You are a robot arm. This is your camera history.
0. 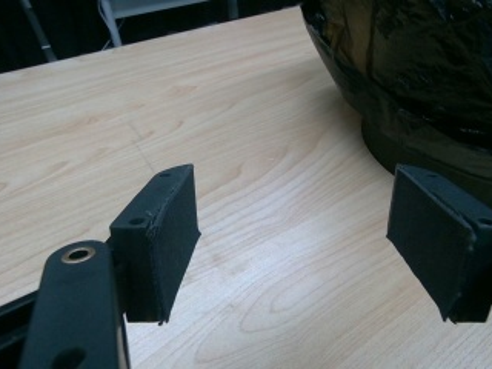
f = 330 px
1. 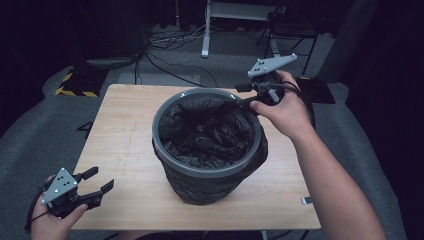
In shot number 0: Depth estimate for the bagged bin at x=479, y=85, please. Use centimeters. 19 cm
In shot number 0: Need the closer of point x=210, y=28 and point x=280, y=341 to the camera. point x=280, y=341
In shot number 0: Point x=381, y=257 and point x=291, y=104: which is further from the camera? point x=291, y=104
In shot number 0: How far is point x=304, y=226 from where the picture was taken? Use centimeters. 25 cm
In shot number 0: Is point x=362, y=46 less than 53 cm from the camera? yep
